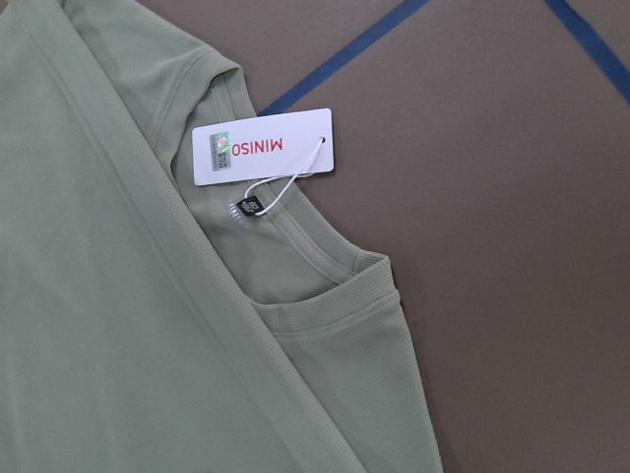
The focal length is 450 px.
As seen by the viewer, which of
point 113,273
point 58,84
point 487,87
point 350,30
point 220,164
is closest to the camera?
point 487,87

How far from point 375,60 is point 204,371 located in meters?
0.226

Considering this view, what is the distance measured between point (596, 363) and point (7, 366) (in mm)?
400

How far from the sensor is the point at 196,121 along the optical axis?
313mm

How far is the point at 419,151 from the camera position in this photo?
26.5 centimetres

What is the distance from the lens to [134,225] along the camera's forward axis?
324 mm

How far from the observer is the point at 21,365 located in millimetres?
346

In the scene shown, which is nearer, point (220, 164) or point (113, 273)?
point (220, 164)

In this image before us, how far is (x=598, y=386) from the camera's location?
0.230 metres

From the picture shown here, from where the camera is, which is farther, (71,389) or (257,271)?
(71,389)

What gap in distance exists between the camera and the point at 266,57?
0.298m

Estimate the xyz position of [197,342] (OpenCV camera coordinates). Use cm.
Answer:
(-7.9, 7.2, 30.4)

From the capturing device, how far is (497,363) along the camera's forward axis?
246mm

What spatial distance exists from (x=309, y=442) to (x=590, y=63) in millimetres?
266

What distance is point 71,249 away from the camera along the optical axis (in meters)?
0.341

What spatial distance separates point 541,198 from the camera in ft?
0.805

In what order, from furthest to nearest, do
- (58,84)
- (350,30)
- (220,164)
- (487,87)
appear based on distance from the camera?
(58,84) > (220,164) > (350,30) > (487,87)

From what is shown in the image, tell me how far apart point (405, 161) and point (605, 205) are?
10.7 centimetres

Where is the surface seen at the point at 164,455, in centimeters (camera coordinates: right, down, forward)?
(-10.2, 14.8, 30.6)

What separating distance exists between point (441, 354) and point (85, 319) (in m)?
0.251

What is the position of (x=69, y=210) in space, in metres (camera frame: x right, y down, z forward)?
(-0.187, -0.019, 0.345)

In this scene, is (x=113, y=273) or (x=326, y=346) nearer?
(x=326, y=346)

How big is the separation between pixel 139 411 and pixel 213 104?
8.54 inches
